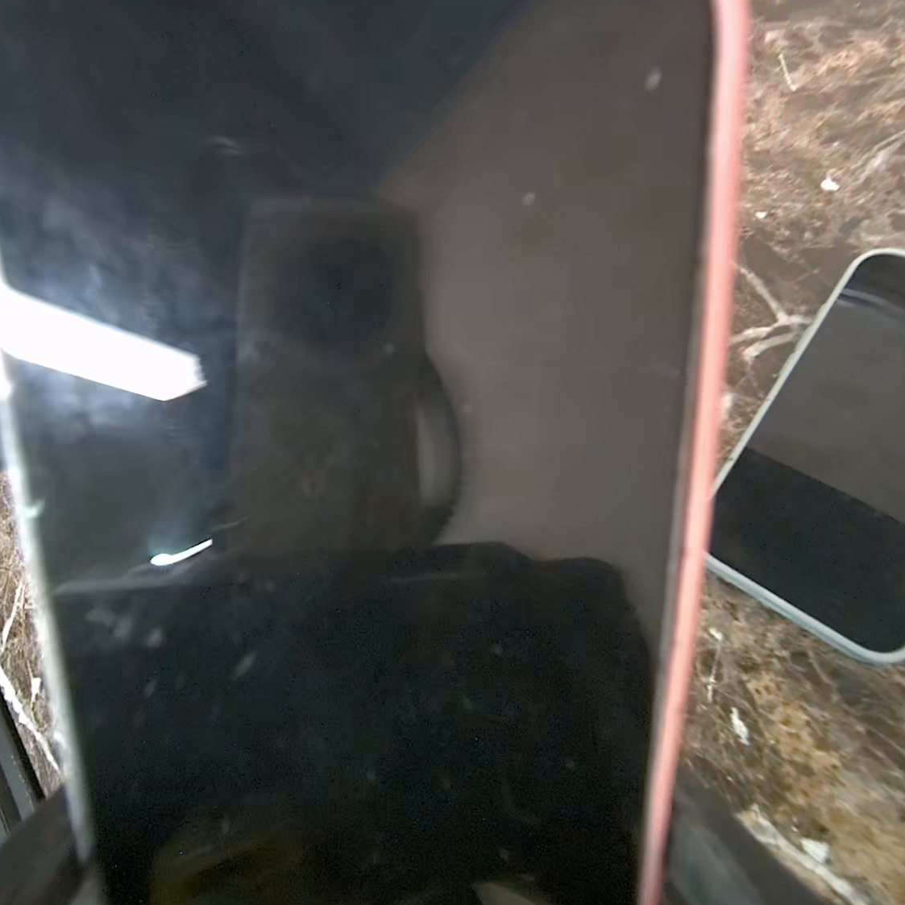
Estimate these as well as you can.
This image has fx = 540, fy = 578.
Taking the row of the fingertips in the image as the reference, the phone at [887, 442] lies above it.
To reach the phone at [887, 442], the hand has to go right.
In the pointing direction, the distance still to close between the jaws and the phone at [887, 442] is 12 centimetres.
